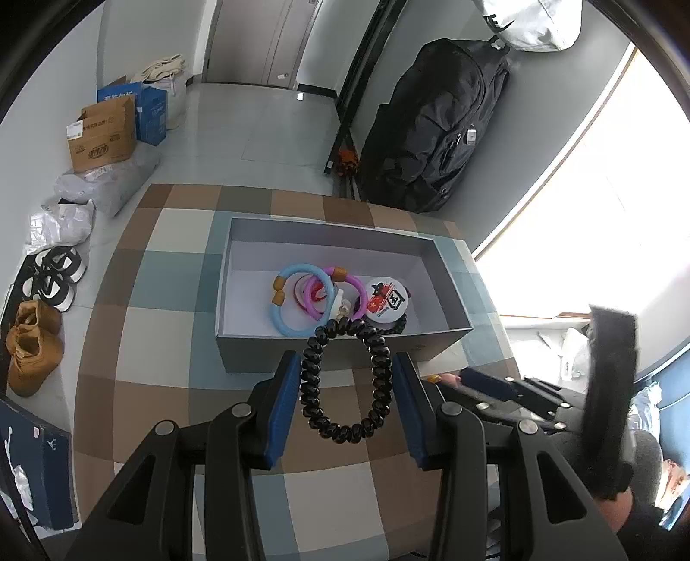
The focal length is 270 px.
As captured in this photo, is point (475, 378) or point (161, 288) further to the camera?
point (475, 378)

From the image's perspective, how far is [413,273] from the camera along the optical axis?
0.265 metres

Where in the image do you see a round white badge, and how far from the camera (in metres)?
(385, 299), 0.230 metres

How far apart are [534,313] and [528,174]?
2.305 ft

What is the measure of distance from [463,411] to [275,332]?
0.160m

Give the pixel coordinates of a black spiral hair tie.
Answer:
[345,383]

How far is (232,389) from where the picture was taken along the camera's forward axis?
16.9 cm

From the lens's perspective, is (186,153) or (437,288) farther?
(186,153)

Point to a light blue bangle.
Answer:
(293, 302)

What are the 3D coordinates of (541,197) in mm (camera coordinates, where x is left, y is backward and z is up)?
(-346, -351, 170)

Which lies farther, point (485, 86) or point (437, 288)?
point (485, 86)

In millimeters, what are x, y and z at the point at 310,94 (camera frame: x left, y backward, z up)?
(295, -1812, 1724)

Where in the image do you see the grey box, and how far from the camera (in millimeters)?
(340, 352), 170 millimeters

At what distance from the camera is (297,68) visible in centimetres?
161.6

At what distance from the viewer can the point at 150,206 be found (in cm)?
22.7

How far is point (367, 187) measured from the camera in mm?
593

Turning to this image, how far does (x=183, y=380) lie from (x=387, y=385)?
0.145 m

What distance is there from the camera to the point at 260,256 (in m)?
0.215

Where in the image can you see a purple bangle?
(340, 294)

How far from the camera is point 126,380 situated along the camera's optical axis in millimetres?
138

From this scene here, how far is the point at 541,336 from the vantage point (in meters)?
1.012

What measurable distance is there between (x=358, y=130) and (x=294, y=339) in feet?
4.322
